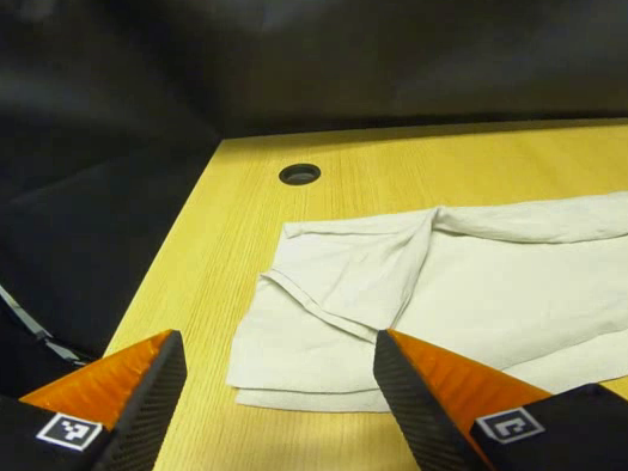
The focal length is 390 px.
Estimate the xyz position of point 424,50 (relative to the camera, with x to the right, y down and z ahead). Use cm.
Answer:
(14.6, -25.9, 41.9)

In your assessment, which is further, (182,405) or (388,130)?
(388,130)

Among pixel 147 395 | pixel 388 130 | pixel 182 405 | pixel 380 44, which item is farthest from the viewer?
pixel 388 130

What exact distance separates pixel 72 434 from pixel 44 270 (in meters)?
0.60

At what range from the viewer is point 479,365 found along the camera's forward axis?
0.382 feet

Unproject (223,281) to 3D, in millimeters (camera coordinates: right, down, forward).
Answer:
(-80, 49, 336)

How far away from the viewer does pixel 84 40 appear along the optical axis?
33.8 centimetres

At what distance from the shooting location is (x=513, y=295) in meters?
0.27

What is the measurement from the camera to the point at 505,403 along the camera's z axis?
9.1 centimetres

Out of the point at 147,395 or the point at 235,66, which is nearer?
the point at 147,395

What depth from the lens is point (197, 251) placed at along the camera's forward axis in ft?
1.24

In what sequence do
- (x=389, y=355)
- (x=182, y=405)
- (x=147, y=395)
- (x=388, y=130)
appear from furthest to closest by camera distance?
1. (x=388, y=130)
2. (x=182, y=405)
3. (x=389, y=355)
4. (x=147, y=395)

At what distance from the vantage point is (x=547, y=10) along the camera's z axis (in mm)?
359

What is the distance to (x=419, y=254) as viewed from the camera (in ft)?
1.07

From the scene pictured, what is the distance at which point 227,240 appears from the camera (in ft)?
1.27

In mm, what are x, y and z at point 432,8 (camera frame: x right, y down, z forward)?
(152, -299, 368)

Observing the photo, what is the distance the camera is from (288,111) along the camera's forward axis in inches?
19.59

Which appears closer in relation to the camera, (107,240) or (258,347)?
(258,347)

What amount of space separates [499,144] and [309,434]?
0.49 metres

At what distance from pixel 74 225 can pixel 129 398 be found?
54.0 centimetres

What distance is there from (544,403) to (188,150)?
1.734ft

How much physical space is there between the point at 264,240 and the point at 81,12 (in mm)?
371

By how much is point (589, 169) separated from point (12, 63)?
77.5 centimetres
